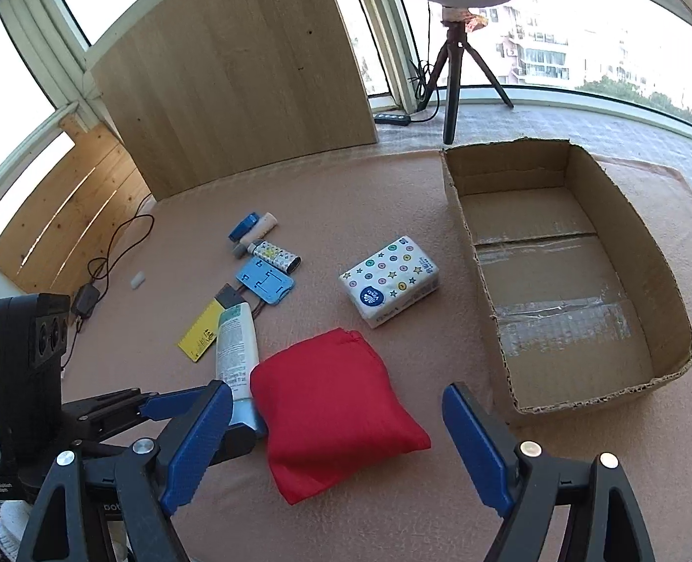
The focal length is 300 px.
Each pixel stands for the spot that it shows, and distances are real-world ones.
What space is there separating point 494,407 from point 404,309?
0.114m

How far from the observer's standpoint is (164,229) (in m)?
0.528

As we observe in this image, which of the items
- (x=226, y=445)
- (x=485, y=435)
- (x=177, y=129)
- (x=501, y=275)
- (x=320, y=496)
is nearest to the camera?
(x=485, y=435)

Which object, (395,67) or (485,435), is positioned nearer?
(485,435)

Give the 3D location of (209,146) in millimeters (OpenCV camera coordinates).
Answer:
(-265, -270, 515)

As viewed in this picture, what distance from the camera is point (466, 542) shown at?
139 mm

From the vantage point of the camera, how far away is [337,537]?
166 mm

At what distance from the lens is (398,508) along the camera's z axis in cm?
17.0

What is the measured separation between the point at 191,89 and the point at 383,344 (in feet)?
1.795

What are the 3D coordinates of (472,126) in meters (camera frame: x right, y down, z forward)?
(0.208, -0.257, 0.424)

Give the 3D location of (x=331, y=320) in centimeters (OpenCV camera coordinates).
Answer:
(-1.4, 3.7, 28.4)

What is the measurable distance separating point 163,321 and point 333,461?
32.0cm

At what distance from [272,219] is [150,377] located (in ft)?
0.859

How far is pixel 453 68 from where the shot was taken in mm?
344

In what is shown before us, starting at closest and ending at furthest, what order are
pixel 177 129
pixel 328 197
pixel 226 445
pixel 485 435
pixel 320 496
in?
pixel 485 435, pixel 226 445, pixel 320 496, pixel 328 197, pixel 177 129

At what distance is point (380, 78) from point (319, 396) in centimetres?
57.6

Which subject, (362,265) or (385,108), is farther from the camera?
(385,108)

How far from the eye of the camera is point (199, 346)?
1.031 feet

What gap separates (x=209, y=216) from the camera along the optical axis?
0.485 meters

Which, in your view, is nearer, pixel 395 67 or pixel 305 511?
pixel 305 511

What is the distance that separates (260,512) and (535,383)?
0.795 feet

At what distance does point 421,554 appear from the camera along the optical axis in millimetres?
143

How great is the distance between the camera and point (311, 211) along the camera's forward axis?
0.393 meters
